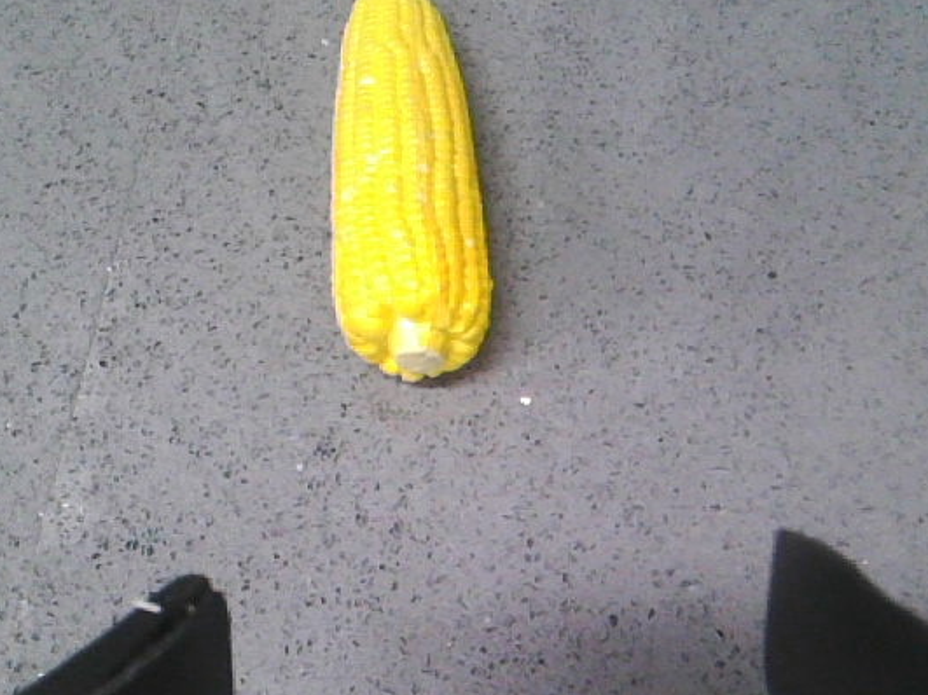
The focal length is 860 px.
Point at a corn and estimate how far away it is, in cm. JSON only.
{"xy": [408, 191], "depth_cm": 26.8}
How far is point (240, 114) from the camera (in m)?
0.344
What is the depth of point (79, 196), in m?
0.323
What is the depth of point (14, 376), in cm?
28.9
